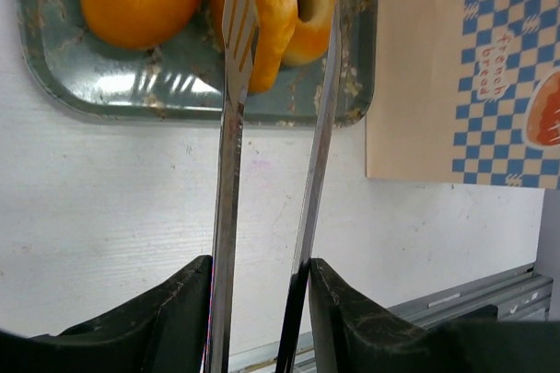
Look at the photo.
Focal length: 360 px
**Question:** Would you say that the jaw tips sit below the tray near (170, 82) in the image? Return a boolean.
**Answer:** True

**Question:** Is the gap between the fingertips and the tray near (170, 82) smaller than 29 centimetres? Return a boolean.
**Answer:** True

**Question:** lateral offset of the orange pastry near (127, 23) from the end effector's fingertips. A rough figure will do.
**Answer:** Left: 9 centimetres

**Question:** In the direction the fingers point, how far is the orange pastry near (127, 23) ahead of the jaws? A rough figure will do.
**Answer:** 16 centimetres

